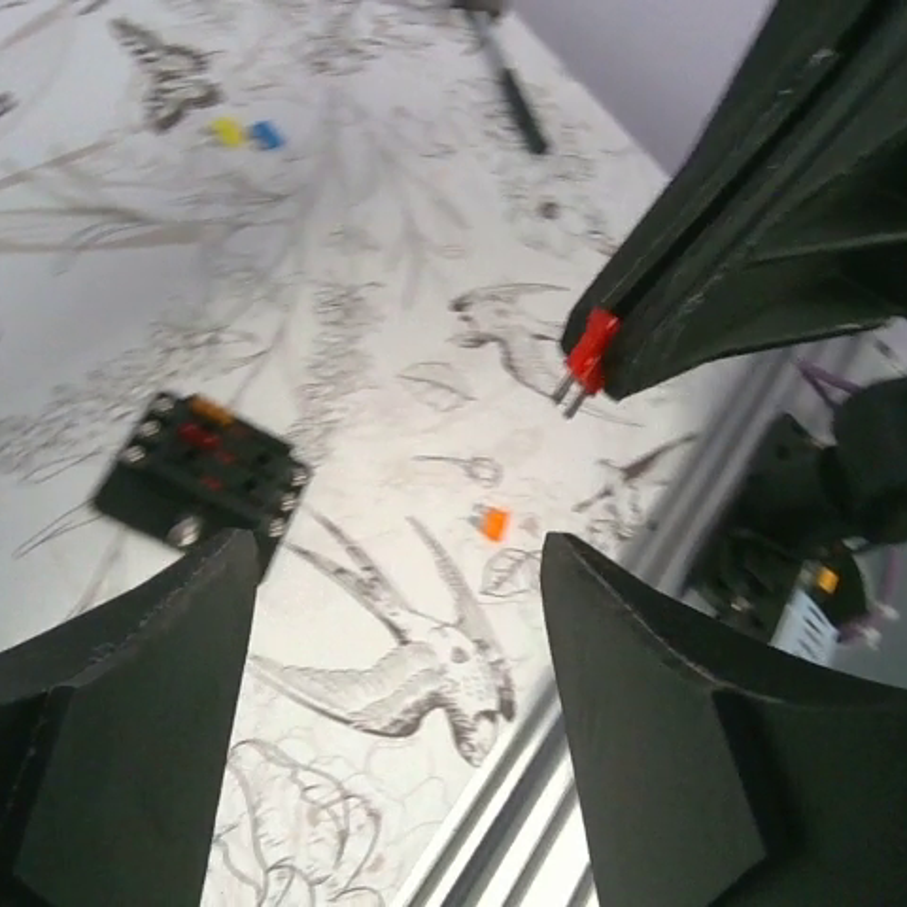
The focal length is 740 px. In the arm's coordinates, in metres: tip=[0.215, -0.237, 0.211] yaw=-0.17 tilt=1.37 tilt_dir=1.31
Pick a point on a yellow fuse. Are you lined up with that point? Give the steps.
Yellow fuse: at (229, 129)
Going straight down, the gripper lands at: (193, 697)
Error right in the picture ≈ -0.023 m (measured in the arm's xy plane; from this camera angle, the point appears right of the landing spot)
Error up in the picture ≈ 0.337 m
Picture right, in the arm's axes = (cos(yaw), sin(yaw)) = (cos(-0.17), sin(-0.17)) = (0.986, -0.169)
Picture up, in the arm's axes = (-sin(yaw), cos(yaw)) = (0.169, 0.986)
Move = error right · picture right + error up · picture up = -0.023 · (0.986, -0.169) + 0.337 · (0.169, 0.986) = (0.034, 0.336) m
Target = tip + move = (0.215, -0.237) + (0.034, 0.336) = (0.249, 0.099) m
Length of the move = √(0.034² + 0.336²) = 0.338 m
Lined up (within 0.02 m)? 0.338 ≥ 0.02, so no
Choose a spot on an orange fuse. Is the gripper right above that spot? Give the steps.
Orange fuse: at (494, 524)
Going straight down, the gripper lands at: (193, 697)
Error right in the picture ≈ 0.156 m
Error up in the picture ≈ 0.106 m
Picture right, in the arm's axes = (cos(yaw), sin(yaw)) = (cos(-0.17), sin(-0.17)) = (0.986, -0.169)
Picture up, in the arm's axes = (-sin(yaw), cos(yaw)) = (0.169, 0.986)
Move = error right · picture right + error up · picture up = 0.156 · (0.986, -0.169) + 0.106 · (0.169, 0.986) = (0.172, 0.078) m
Target = tip + move = (0.215, -0.237) + (0.172, 0.078) = (0.387, -0.159) m
Length of the move = √(0.172² + 0.078²) = 0.189 m
Lined up (within 0.02 m)? 0.189 ≥ 0.02, so no
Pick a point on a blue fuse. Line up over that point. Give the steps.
Blue fuse: at (267, 133)
Going straight down, the gripper lands at: (193, 697)
Error right in the picture ≈ 0.000 m
Error up in the picture ≈ 0.345 m
Picture right, in the arm's axes = (cos(yaw), sin(yaw)) = (cos(-0.17), sin(-0.17)) = (0.986, -0.169)
Picture up, in the arm's axes = (-sin(yaw), cos(yaw)) = (0.169, 0.986)
Move = error right · picture right + error up · picture up = 0.000 · (0.986, -0.169) + 0.345 · (0.169, 0.986) = (0.058, 0.340) m
Target = tip + move = (0.215, -0.237) + (0.058, 0.340) = (0.273, 0.103) m
Length of the move = √(0.058² + 0.340²) = 0.345 m
Lined up before the move (within 0.02 m)? 0.345 ≥ 0.02, so no
